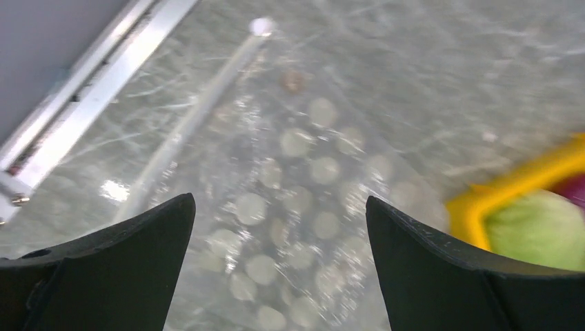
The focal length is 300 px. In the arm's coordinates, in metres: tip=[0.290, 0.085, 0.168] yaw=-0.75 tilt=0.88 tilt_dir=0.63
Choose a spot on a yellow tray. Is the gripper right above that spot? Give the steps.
Yellow tray: at (537, 175)
Where the gripper would land: (251, 180)
Error right in the image: about 0.268 m
Error up in the image: about 0.009 m
Image right, in the arm's axes = (cos(yaw), sin(yaw)) = (cos(-0.75), sin(-0.75)) = (0.732, -0.682)
Image up, in the arm's axes = (-sin(yaw), cos(yaw)) = (0.682, 0.732)
Move = error right * image right + error up * image up = 0.268 * (0.732, -0.682) + 0.009 * (0.682, 0.732) = (0.202, -0.176) m
New position = tip + move = (0.290, 0.085) + (0.202, -0.176) = (0.492, -0.091) m
Distance to move = sqrt(0.202^2 + (-0.176)^2) = 0.268 m
Lined up (within 0.02 m)? 0.268 >= 0.02, so no
